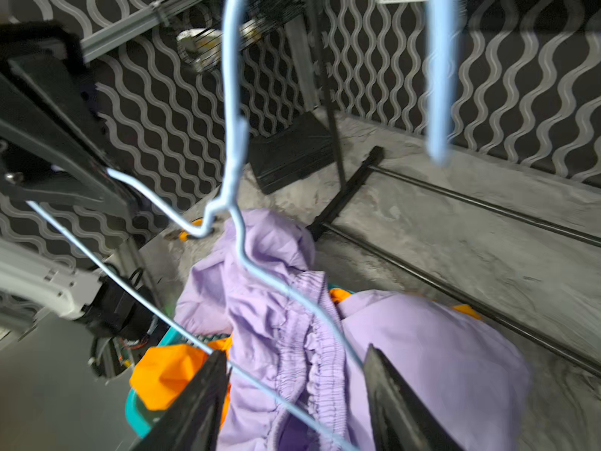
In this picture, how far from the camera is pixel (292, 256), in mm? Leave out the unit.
330
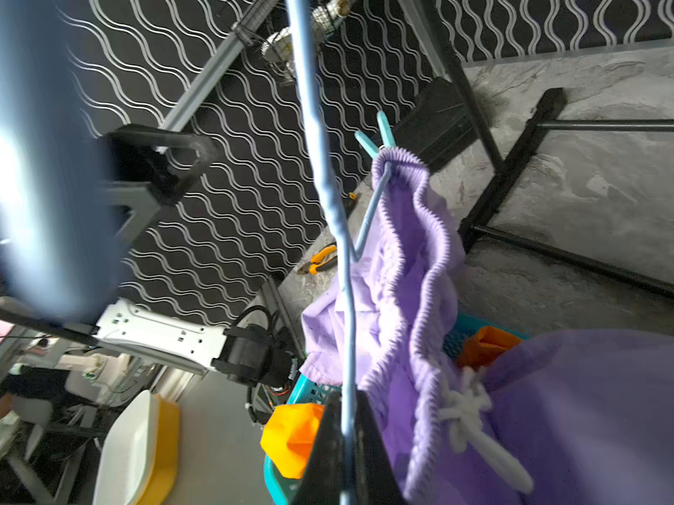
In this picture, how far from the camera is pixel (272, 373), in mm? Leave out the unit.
519
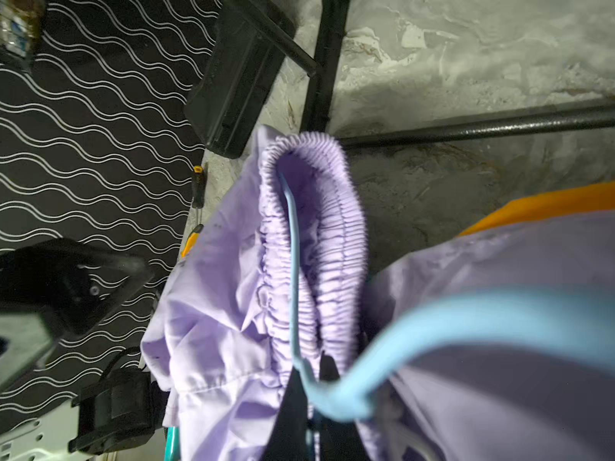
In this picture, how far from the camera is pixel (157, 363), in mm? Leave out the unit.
273
